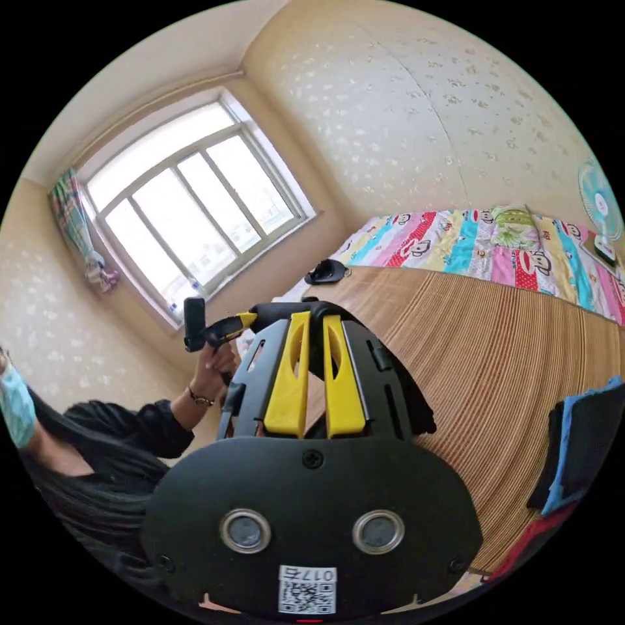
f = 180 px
Prompt: Any idea how far the surface at <154, 274> is from the surface at <206, 175>?
Response: 1.09 m.

Prompt: How far off is the surface at <425, 189> from whoever took this picture?
Response: 1.01 m.

Prompt: Between the surface at <311, 181> and the surface at <410, 193>, how far is it?
Response: 1.03 m.

Prompt: Looking at this photo, what's the depth of the surface at <154, 274>?
Response: 1.30 m.

Prompt: From the viewpoint of this shot, is the surface at <410, 193> under 3 m away? Reply YES or NO.
Response: YES.

Prompt: So how far away from us is the surface at <164, 278> in this picture?
Response: 1.36 m.

Prompt: At what distance from the camera does the surface at <311, 181> appear?
Response: 1.61 m.

Prompt: Where along the depth axis is the surface at <206, 175>, counting from the camera?
Response: 1.29 m.

